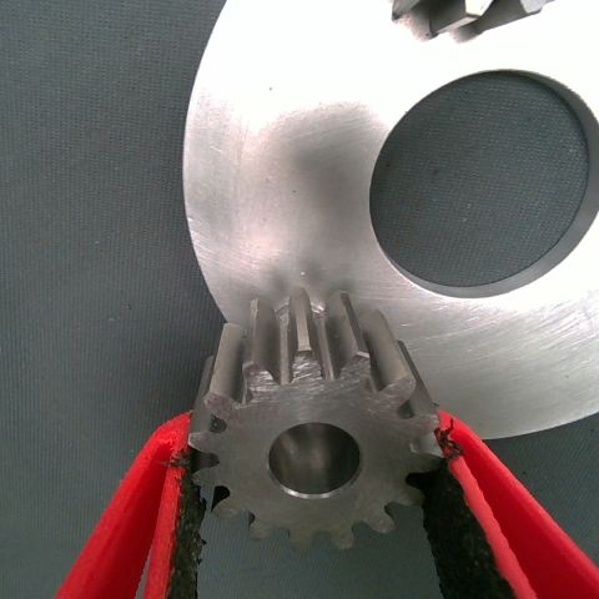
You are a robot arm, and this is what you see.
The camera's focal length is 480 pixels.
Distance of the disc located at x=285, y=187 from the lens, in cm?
It's 10.8 centimeters away.

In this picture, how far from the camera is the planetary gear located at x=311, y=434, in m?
It's about 0.085 meters away.

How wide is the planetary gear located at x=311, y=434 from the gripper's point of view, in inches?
Maybe 1.5 inches.

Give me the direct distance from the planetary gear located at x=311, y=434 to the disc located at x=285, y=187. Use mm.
~54 millimeters

